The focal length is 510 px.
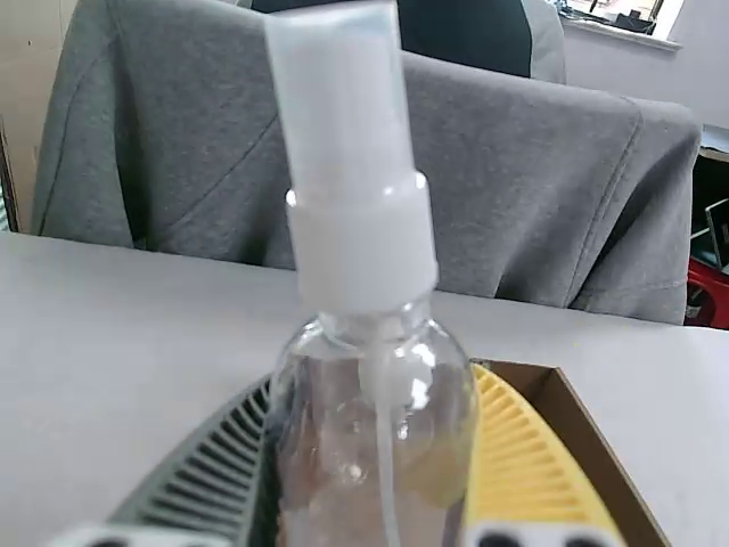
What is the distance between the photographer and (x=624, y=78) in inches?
101.81

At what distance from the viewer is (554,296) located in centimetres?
48.7

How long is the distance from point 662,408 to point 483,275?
0.179 metres

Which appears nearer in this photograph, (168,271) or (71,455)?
(71,455)

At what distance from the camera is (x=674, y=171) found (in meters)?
0.407

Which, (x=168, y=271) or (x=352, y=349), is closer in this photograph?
(x=352, y=349)

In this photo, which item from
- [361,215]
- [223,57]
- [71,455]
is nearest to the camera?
[361,215]

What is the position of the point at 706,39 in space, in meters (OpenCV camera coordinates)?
(1.627, -1.124, 2.433)

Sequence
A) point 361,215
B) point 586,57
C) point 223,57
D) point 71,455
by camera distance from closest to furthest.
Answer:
point 361,215 < point 71,455 < point 223,57 < point 586,57

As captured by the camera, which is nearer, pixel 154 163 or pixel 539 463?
pixel 539 463

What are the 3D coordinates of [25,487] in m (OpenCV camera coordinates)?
(-0.160, 0.100, 0.242)

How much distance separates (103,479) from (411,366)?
0.232 m

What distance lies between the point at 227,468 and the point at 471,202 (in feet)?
1.288

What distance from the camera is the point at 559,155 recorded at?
429mm

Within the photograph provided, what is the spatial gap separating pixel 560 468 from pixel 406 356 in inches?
1.20

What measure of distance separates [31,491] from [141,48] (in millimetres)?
303

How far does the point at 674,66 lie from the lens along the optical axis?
252.6 cm

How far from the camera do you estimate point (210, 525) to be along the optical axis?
0.083 m

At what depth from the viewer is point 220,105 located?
397mm

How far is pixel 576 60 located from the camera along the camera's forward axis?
258.7 centimetres

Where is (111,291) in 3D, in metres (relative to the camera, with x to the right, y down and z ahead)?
(-0.187, 0.011, 0.381)

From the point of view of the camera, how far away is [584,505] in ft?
0.251

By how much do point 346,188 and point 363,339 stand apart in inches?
1.01
